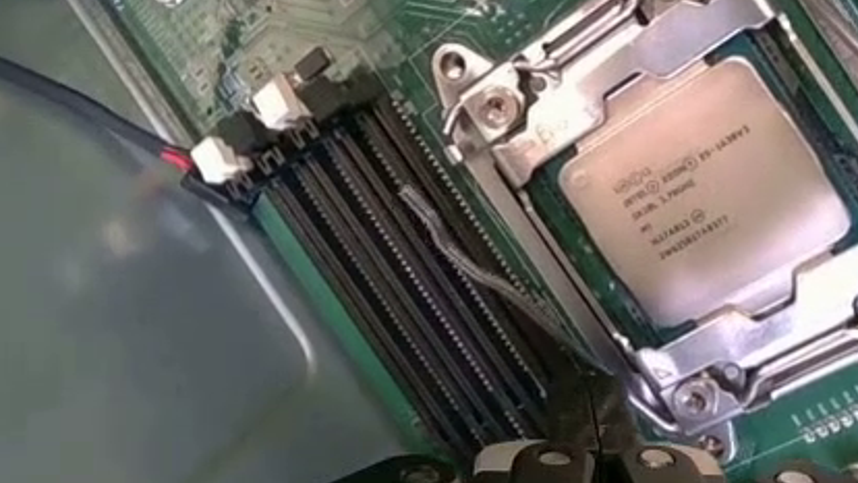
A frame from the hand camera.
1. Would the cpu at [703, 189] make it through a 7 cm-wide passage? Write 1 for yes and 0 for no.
1
